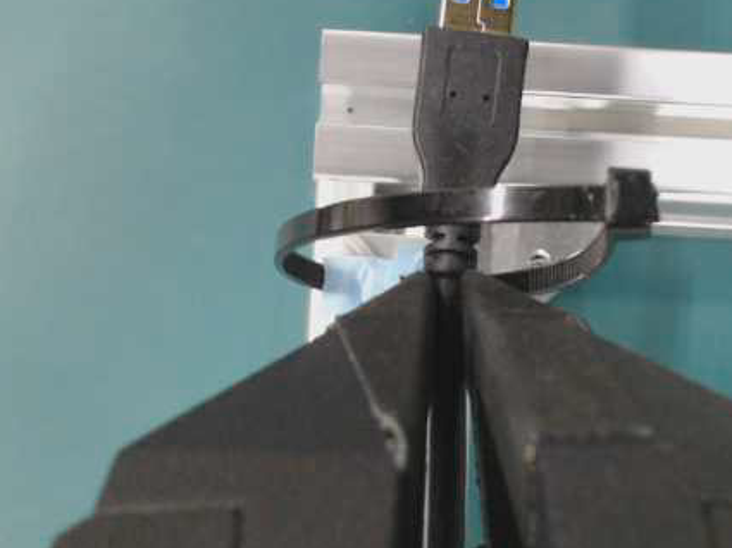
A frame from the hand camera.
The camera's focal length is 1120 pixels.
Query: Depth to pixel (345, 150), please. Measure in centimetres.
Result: It's roughly 20.3 cm from the lens.
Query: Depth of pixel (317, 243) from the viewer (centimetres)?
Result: About 19.2 cm from the camera.
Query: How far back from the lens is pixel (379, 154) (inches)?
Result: Pixel (379, 154) sits about 8.0 in away.
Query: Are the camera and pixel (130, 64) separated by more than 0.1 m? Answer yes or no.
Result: Yes.
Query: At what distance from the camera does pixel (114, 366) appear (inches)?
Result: Close to 8.8 in.
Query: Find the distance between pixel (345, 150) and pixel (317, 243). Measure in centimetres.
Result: Roughly 2.1 cm in a straight line.
